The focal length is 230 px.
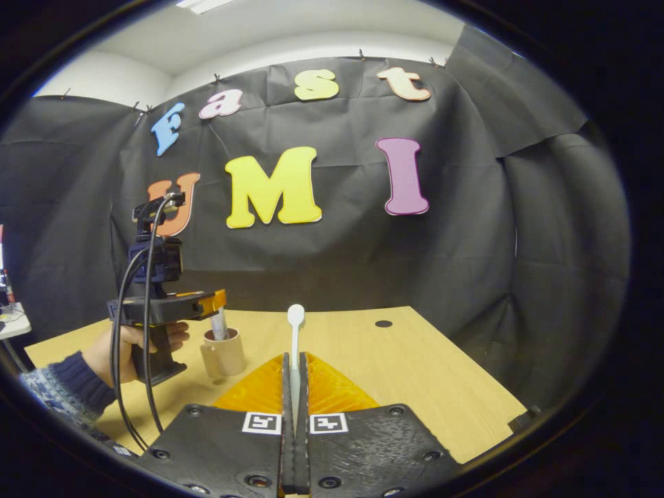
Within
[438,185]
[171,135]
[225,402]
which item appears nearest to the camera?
[225,402]

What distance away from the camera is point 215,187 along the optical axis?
2.537 feet

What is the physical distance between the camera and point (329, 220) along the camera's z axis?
2.419 feet

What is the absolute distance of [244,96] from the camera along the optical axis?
0.771m

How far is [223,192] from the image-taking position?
770 mm

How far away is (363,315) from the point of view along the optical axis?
69.5 centimetres

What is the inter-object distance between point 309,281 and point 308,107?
0.809 metres

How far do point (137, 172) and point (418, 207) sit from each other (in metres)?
1.383

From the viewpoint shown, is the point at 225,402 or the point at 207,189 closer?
the point at 225,402

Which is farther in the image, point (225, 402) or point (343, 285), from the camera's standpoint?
point (343, 285)

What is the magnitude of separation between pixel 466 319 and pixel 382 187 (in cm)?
63.8

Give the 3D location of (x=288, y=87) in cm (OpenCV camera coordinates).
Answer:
(-16.2, -86.1, 75.8)

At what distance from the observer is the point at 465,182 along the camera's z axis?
67.8 cm

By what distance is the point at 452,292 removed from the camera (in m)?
0.706

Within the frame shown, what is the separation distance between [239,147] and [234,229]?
15.72 inches

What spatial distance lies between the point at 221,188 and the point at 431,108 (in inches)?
37.72

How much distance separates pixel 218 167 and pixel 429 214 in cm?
83.9

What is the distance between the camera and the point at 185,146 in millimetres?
789

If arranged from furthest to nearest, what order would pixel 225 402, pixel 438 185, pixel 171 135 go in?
1. pixel 171 135
2. pixel 438 185
3. pixel 225 402

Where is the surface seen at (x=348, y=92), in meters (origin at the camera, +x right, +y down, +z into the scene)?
(0.110, -0.772, 0.737)

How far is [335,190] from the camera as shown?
73.2 centimetres

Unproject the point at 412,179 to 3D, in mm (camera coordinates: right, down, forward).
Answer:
(280, -265, 687)

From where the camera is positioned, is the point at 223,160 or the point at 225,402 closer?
the point at 225,402
